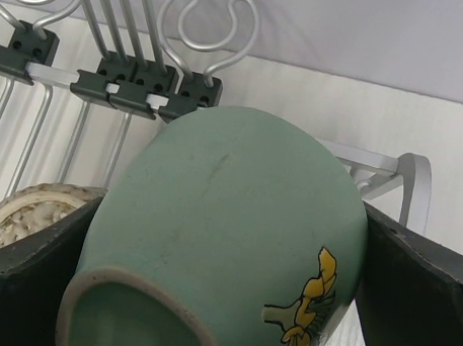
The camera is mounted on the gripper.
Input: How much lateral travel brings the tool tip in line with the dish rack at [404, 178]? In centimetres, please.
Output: Right by 6.7 cm.
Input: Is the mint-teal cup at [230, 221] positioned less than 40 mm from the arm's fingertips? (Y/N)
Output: N.
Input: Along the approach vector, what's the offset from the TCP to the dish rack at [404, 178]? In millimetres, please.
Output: Approximately 9 mm.
